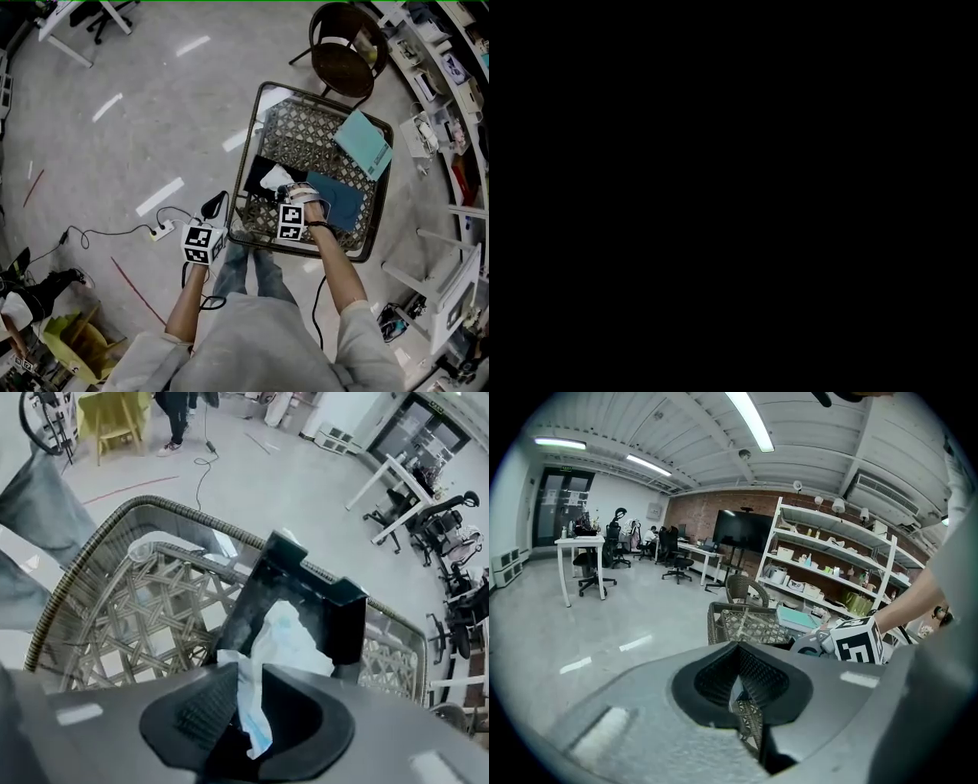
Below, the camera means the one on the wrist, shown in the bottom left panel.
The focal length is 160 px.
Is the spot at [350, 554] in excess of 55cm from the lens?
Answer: yes
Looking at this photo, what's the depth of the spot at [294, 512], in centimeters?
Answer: Around 124.0cm.
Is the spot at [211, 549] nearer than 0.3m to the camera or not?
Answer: yes
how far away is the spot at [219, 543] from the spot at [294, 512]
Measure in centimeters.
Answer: My estimate is 129.2cm.
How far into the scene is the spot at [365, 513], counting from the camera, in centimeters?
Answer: The spot at [365, 513] sits about 160.4cm away.
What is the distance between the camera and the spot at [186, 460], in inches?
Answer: Approximately 48.3in.
